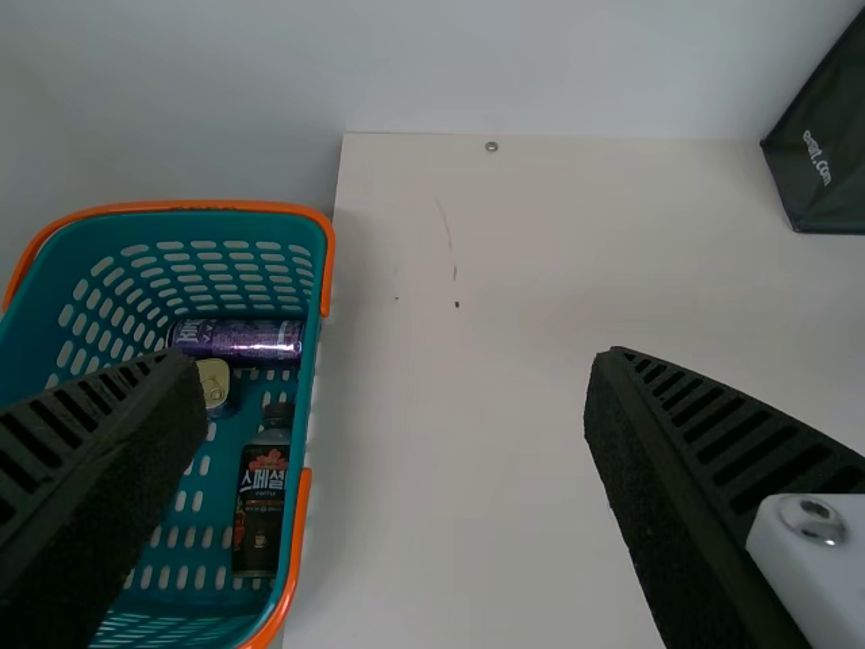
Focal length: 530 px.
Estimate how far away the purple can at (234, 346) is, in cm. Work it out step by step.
Physical size ≈ 4.7 cm
Endpoints: (234, 363), (235, 321)
Size in the image = √((235 − 234)² + (363 − 321)²) = 42 px
Depth = focal length × physical size ÷ size in the image = 530 × 4.7 ÷ 42 = 59.3 cm
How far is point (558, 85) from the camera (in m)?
0.542
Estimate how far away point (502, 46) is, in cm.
50.5
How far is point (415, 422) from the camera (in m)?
0.449
